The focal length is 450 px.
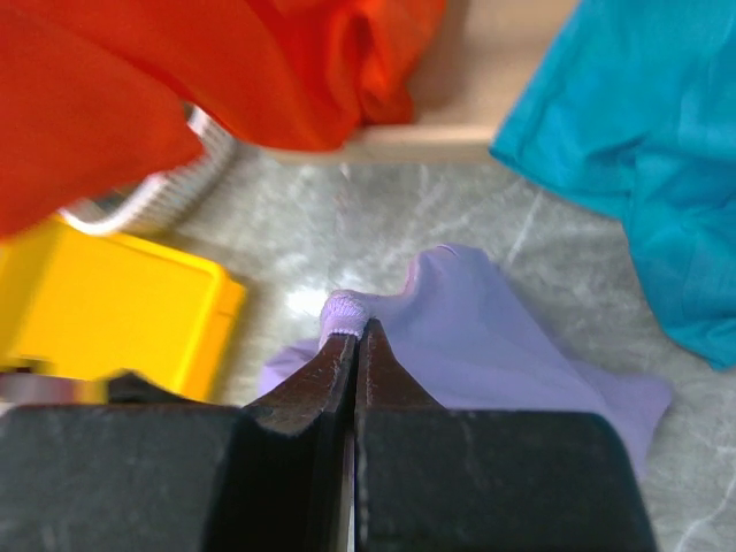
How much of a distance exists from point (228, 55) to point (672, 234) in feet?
1.188

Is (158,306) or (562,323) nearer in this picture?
(562,323)

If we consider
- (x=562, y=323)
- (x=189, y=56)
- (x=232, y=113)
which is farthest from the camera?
(x=562, y=323)

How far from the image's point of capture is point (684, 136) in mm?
295

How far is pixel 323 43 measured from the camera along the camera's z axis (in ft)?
1.220

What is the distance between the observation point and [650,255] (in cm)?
35.9

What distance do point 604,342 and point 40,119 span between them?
1.417 feet

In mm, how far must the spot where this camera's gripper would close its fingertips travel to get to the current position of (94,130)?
222

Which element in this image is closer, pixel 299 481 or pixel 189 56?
pixel 299 481

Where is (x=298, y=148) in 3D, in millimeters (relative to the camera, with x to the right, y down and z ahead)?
(-74, -117, 424)

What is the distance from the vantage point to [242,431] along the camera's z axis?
3.6cm

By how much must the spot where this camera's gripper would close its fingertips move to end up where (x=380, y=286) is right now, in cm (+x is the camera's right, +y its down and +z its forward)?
(0.8, -0.5, 32.3)

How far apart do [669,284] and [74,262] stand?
711mm

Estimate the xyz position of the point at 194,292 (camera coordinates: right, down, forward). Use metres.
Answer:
(-0.221, 0.023, 0.546)

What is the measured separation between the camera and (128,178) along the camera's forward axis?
284mm

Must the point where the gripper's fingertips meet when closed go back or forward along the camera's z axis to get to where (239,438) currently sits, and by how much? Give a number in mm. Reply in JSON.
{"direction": "back", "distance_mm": 114}

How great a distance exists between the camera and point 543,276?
0.420m

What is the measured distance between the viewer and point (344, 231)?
0.501 metres

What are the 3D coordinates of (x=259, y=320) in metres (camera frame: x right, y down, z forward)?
(-0.133, 0.053, 0.512)

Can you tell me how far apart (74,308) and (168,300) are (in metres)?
0.164

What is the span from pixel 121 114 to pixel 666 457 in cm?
46.7

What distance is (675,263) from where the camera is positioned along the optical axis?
0.343 meters

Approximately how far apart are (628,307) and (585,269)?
0.157 ft

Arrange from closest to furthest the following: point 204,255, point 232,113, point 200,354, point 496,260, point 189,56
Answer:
point 189,56 < point 232,113 < point 496,260 < point 200,354 < point 204,255

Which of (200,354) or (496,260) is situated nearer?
(496,260)

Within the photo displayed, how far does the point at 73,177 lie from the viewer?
0.257 m

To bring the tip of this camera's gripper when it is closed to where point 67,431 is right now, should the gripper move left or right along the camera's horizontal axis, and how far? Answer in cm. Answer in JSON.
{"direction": "left", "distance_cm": 1.8}
